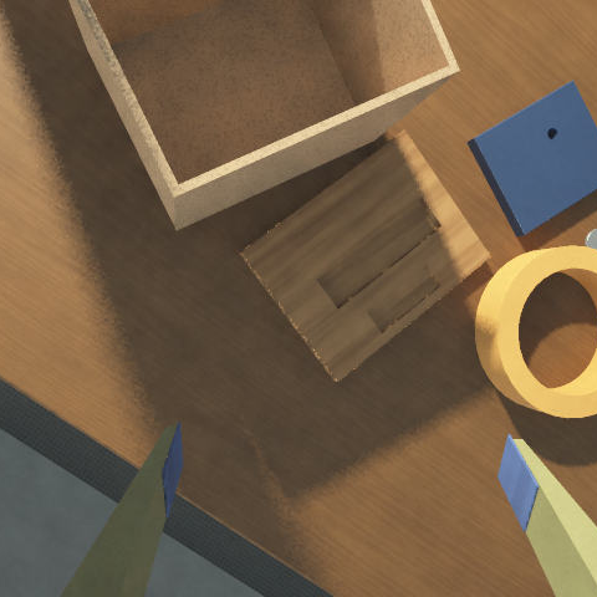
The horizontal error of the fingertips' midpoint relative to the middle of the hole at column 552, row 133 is 23.3 cm.
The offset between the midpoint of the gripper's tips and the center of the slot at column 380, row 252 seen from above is 9.8 cm.
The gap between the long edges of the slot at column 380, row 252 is 2.1 cm.
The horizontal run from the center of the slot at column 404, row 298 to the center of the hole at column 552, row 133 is 14.2 cm.
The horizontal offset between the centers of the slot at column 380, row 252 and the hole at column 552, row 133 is 13.5 cm.
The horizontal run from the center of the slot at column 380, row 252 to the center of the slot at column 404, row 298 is 3.1 cm.
